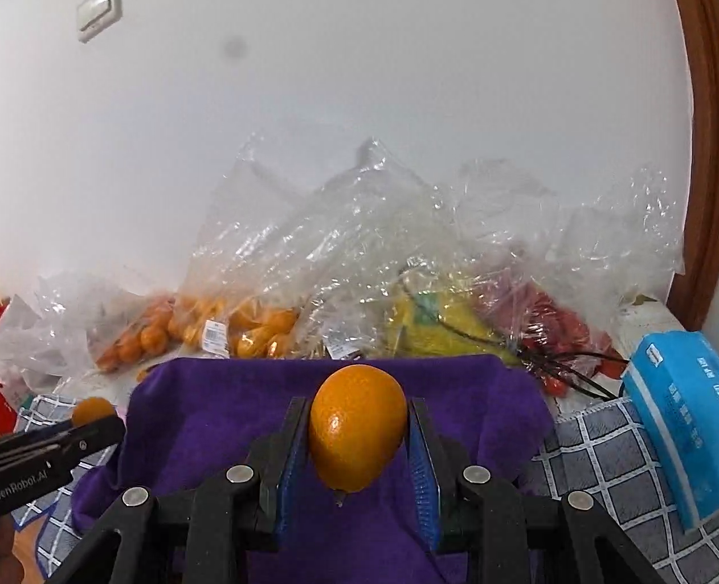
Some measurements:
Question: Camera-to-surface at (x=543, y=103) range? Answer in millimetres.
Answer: 310

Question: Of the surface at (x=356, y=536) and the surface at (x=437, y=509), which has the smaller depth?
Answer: surface at (x=437, y=509)

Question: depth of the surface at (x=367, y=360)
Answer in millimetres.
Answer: 301

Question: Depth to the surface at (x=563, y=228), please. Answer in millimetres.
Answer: 352

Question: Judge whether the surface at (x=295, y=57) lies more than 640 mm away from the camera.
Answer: no

